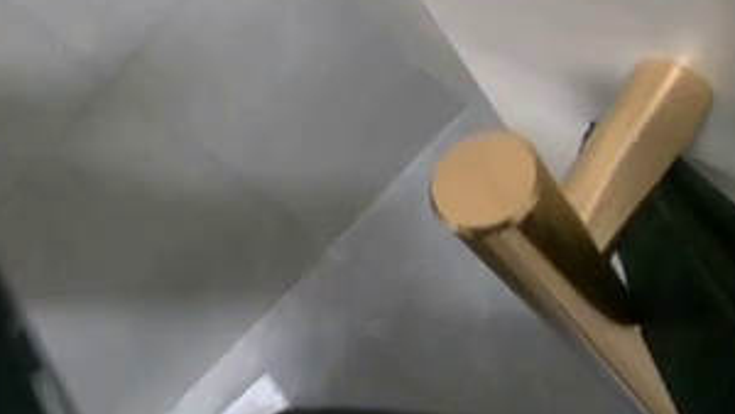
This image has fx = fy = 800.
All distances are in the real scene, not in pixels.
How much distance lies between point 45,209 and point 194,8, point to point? about 240 mm
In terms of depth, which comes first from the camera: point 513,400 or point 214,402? point 513,400
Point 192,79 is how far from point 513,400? about 413 mm
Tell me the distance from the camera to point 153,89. about 692 mm
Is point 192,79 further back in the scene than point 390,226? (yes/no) no
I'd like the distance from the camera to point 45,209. about 717 mm
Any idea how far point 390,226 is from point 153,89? about 322 mm
